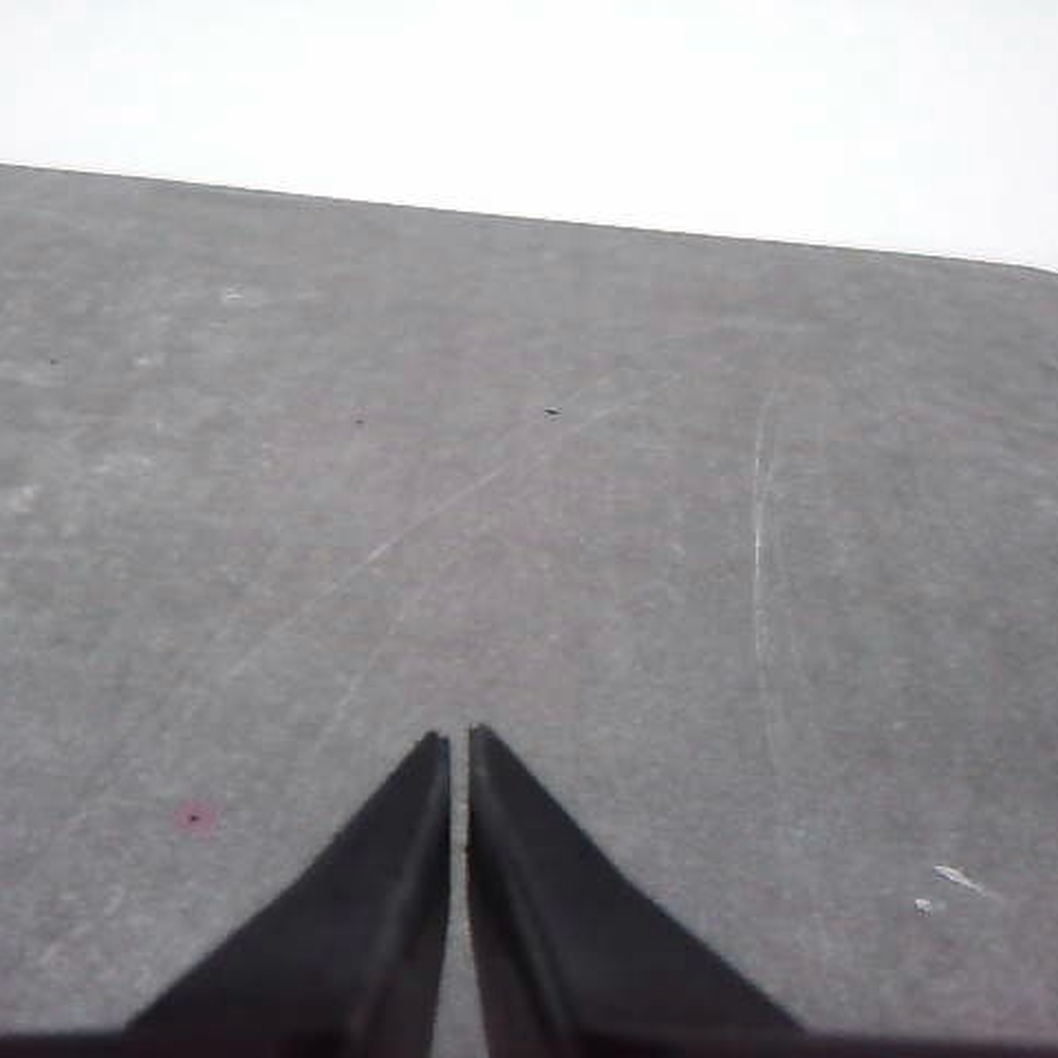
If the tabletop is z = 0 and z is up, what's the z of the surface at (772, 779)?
It's 0.0 centimeters up.
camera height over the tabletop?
The camera is at 20.6 centimeters.
